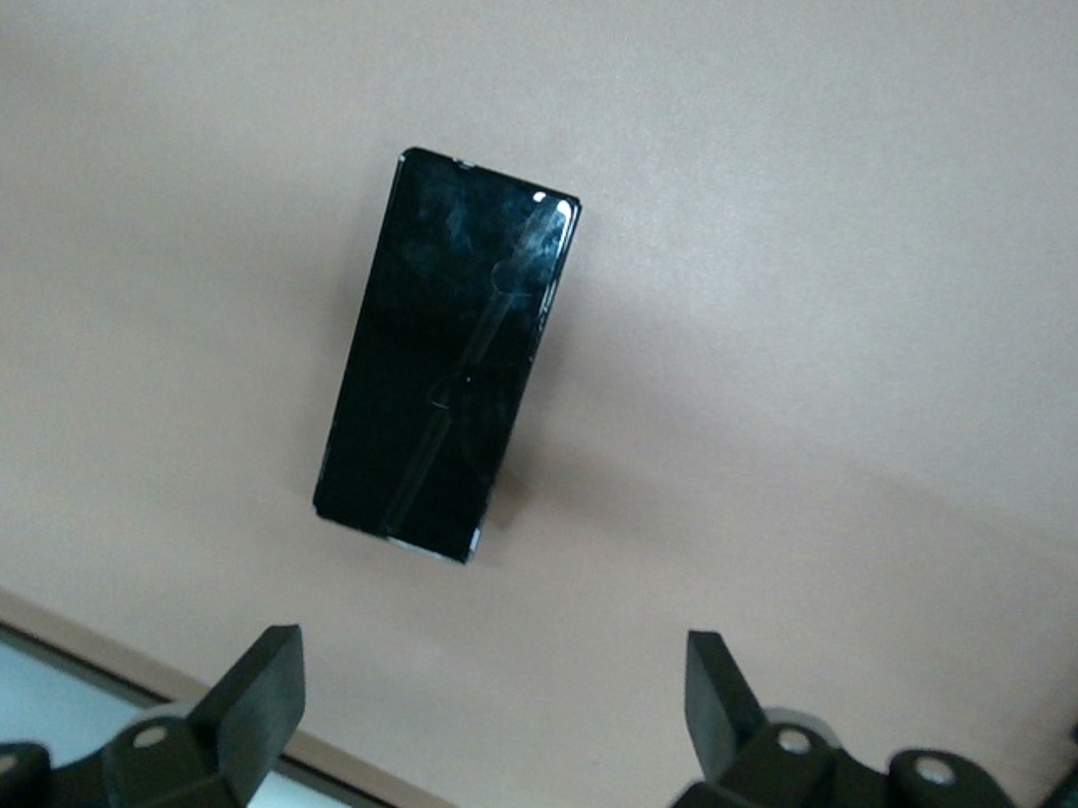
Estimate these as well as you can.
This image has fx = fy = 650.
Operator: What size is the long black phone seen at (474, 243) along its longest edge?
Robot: It's about 147mm long.
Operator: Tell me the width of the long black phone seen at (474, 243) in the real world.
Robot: That'd be about 66mm.
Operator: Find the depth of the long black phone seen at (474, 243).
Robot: 235mm from the camera.
